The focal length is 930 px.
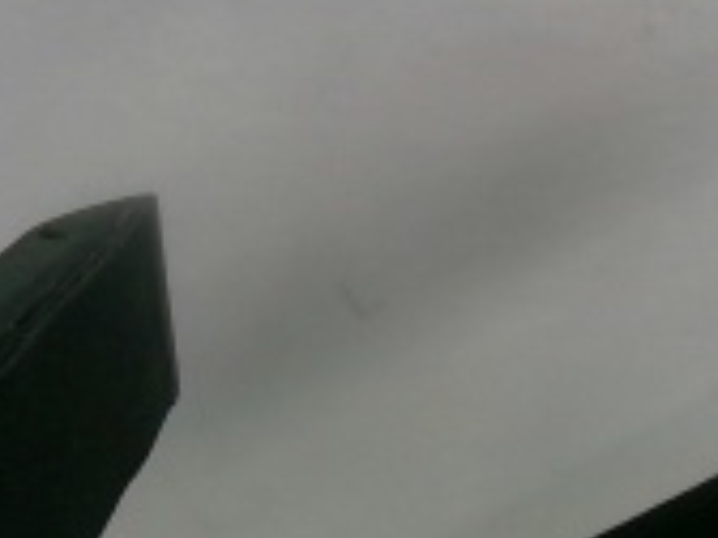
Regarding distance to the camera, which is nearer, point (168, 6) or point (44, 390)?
point (44, 390)

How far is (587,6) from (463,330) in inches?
2.35

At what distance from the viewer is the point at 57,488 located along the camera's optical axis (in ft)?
0.262

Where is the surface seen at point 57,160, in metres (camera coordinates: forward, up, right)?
(0.162, 0.019, -0.050)

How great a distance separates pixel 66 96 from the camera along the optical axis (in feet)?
0.519

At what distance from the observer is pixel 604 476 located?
17.0 cm

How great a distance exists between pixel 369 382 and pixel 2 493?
10.2cm

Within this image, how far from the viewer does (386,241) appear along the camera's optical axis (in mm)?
161

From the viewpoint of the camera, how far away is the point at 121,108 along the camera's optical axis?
0.518 feet

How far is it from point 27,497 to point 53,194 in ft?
0.320

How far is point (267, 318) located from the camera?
0.548 ft

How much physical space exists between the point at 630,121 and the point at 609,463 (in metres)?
0.063

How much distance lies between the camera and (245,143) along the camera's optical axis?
0.518ft

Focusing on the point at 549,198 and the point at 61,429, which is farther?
the point at 549,198

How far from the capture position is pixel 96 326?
0.086 meters

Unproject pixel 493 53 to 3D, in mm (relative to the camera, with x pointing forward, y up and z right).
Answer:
(149, 36, 22)

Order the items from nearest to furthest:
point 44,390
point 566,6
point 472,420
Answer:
point 44,390 → point 566,6 → point 472,420

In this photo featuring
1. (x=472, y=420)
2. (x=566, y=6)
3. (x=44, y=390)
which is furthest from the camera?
(x=472, y=420)

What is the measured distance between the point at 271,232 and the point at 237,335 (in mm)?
20

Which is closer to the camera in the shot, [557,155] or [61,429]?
[61,429]

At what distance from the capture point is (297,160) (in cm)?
15.8

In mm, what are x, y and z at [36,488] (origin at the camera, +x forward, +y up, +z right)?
(76, -17, -24)

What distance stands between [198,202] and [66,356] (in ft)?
0.274
